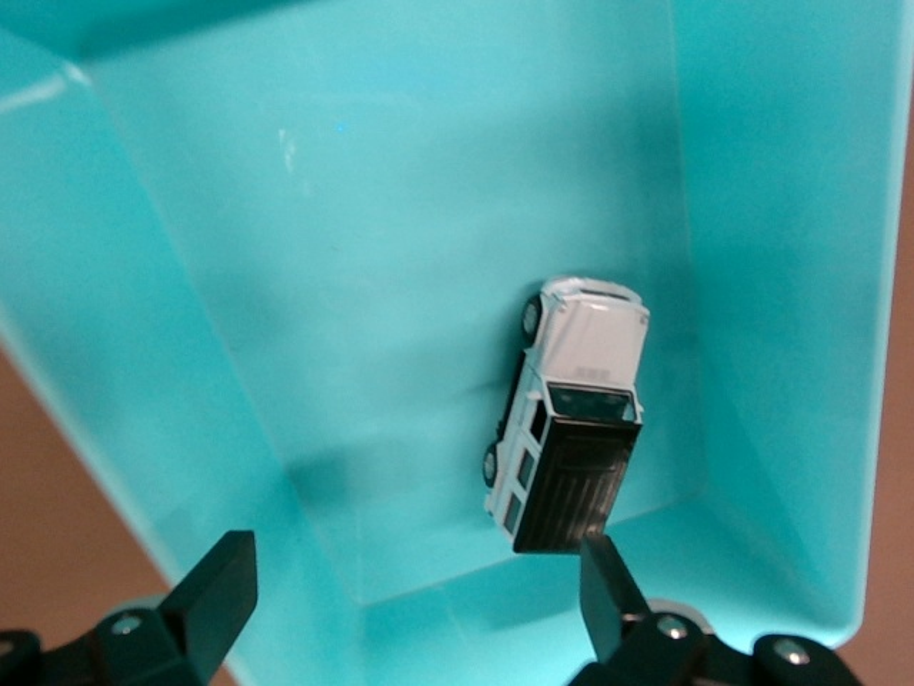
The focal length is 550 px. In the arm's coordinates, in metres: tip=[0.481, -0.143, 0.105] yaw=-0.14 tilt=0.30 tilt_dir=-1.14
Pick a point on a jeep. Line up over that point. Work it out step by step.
Jeep: pixel (571, 415)
Going straight down, the gripper lands at: (396, 388)
Error right in the picture ~ 0.070 m
Error up in the picture ~ 0.003 m
Picture right, in the arm's axes = (cos(yaw), sin(yaw)) = (cos(-0.14), sin(-0.14)) = (0.990, -0.140)
Picture up, in the arm's axes = (-sin(yaw), cos(yaw)) = (0.140, 0.990)
Move = error right * picture right + error up * picture up = 0.070 * (0.990, -0.140) + 0.003 * (0.140, 0.990) = (0.070, -0.007) m
New position = tip + move = (0.481, -0.143) + (0.070, -0.007) = (0.551, -0.150) m
Distance to move = sqrt(0.070**2 + (-0.007)**2) = 0.070 m
Lined up already (within 0.02 m)? 0.070 >= 0.02, so no
